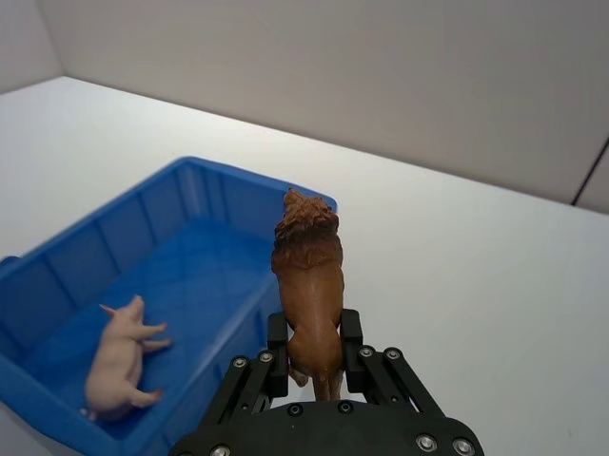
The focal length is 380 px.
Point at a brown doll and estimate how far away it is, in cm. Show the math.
Location: (307, 254)
Opposite edges: (281, 296), (341, 292)
Size in pixels = sqrt((341 - 281)**2 + (296 - 292)**2) = 60 px
Physical size ~ 2.7 cm
Distance from the camera = focal length * physical size / size in pixels = 380 * 2.7 / 60 = 17.1 cm
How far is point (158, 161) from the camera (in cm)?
52.0
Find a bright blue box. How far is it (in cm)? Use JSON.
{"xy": [185, 241], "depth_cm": 38.4}
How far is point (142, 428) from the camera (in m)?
0.179
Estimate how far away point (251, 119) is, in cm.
62.2
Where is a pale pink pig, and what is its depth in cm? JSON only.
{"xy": [112, 393], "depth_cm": 23.2}
